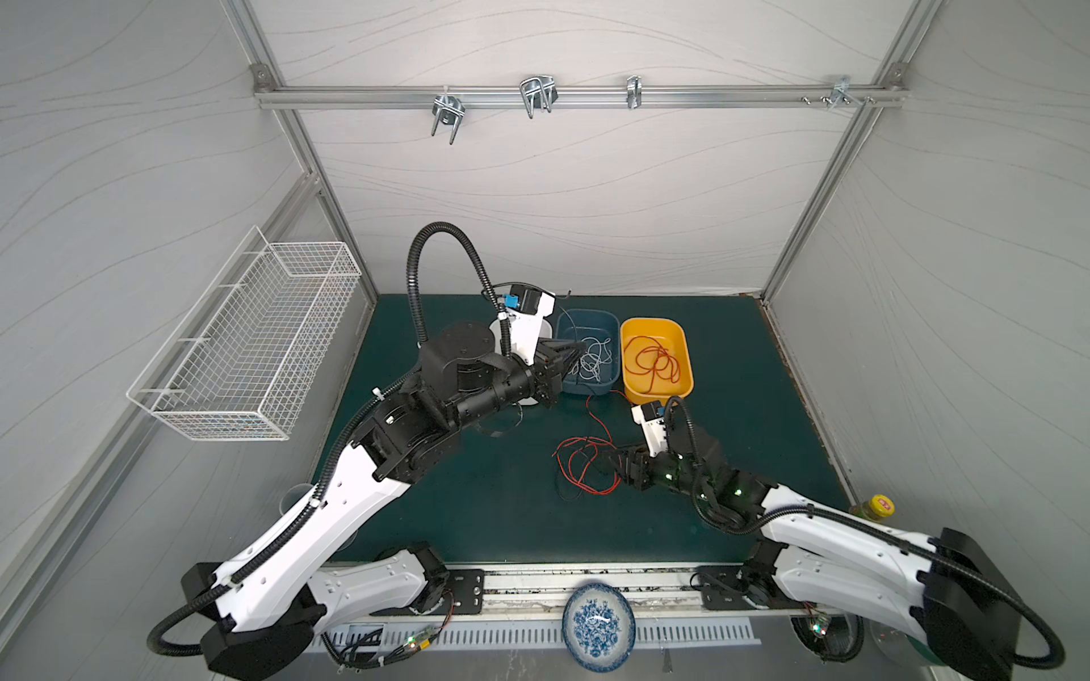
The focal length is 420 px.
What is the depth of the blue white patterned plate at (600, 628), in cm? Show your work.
Edge pixels: (562, 628), (637, 628)
True size ≈ 12.3 cm
Apparent size = 637 − 562 = 75 px
Distance from the camera = focal length × true size / apparent size = 420 × 12.3 / 75 = 68.9 cm
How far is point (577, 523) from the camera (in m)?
0.841
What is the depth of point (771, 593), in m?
0.647
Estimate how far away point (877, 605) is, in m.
0.513
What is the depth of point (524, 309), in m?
0.476
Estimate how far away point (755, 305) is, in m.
1.240
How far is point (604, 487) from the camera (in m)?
0.856
